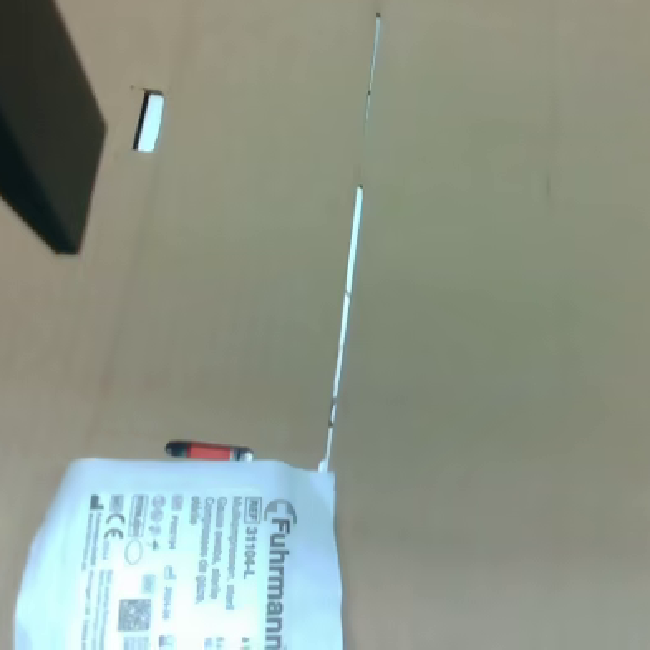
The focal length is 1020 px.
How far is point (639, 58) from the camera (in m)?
0.428
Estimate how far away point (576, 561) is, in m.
0.331
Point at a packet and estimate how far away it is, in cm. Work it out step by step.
Pixel: (181, 557)
Endpoints: (29, 553), (337, 553)
Apparent size = 337 - 29 = 308 px
True size ≈ 8.6 cm
Distance = focal length * true size / apparent size = 1020 * 8.6 / 308 = 28.5 cm
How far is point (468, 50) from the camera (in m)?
0.419
